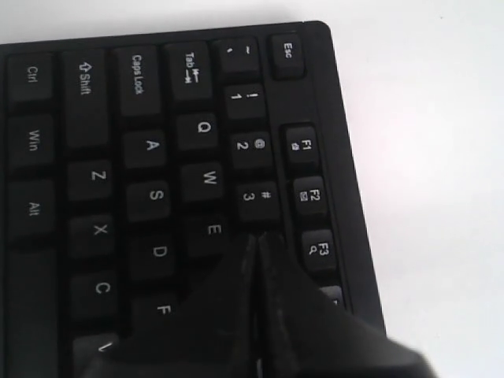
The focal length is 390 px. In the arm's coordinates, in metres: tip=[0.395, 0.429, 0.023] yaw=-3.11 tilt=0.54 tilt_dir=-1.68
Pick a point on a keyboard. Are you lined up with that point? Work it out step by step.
Keyboard: pixel (153, 147)
Spot straight below the gripper: (252, 278)
Error right in the picture ≈ -0.036 m
Error up in the picture ≈ 0.044 m
Picture right, in the arm's axes = (cos(yaw), sin(yaw)) = (cos(-3.11), sin(-3.11)) = (-1.000, -0.032)
Picture up, in the arm's axes = (-sin(yaw), cos(yaw)) = (0.032, -1.000)
Move = error right · picture right + error up · picture up = -0.036 · (-1.000, -0.032) + 0.044 · (0.032, -1.000) = (0.037, -0.043) m
Goal = tip + move = (0.395, 0.429) + (0.037, -0.043) = (0.432, 0.386) m
Length of the move = √(0.037² + (-0.043)²) = 0.057 m
Lined up (within 0.02 m)? 0.057 ≥ 0.02, so no
